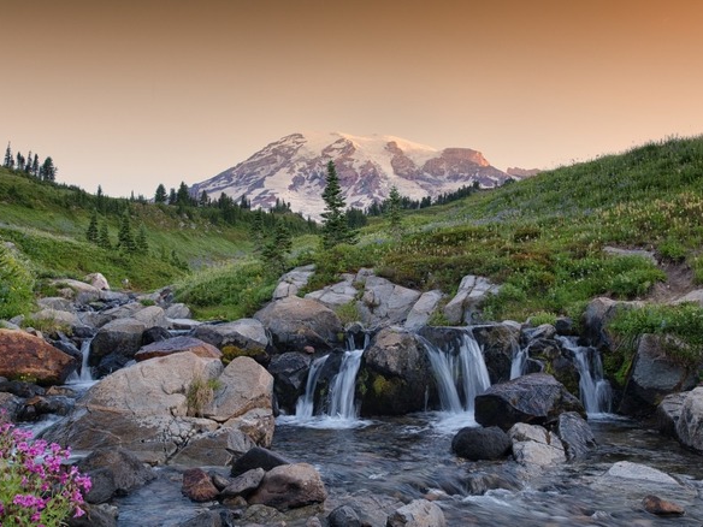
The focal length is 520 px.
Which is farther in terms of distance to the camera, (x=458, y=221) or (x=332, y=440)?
(x=458, y=221)

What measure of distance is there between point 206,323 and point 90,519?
1534 cm

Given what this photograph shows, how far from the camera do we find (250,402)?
11.8 metres

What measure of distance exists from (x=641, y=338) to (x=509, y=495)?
688 centimetres

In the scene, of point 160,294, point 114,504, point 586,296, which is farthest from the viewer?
point 160,294

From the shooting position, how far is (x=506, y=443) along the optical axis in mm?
10136

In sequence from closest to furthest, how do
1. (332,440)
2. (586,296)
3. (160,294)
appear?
(332,440) → (586,296) → (160,294)

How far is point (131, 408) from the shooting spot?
35.1 feet

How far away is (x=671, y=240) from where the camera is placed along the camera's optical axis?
2151cm

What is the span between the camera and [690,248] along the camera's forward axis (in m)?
20.5

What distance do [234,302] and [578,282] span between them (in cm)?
1642

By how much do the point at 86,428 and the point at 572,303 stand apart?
1509cm

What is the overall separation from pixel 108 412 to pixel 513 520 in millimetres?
7875

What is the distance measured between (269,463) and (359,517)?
7.27 feet

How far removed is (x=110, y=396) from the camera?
35.7 ft

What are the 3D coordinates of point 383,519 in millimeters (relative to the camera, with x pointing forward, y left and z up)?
(6928, -421, -3422)

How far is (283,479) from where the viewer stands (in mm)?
7672

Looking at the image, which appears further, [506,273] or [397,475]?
[506,273]

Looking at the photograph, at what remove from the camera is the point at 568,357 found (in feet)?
47.2

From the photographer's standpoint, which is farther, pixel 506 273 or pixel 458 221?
pixel 458 221

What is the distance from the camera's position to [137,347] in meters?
16.9

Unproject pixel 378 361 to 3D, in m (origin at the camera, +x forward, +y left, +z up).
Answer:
(14.20, -0.73, -2.69)

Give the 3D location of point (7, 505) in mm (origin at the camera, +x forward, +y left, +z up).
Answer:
(4207, 2877, -2030)
